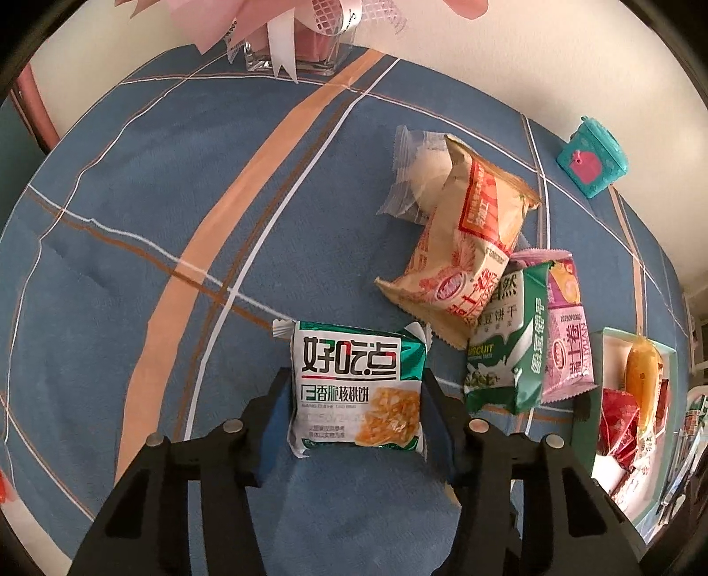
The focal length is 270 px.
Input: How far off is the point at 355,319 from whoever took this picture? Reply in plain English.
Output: Its depth is about 147 mm.
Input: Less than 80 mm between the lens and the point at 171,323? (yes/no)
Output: No
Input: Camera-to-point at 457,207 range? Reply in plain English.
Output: 110 mm or so.
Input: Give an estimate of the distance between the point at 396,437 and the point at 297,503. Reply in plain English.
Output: approx 68 mm
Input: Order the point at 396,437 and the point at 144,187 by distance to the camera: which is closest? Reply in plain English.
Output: Pretty sure it's the point at 396,437.
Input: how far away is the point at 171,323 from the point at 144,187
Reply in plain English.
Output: Around 119 mm.
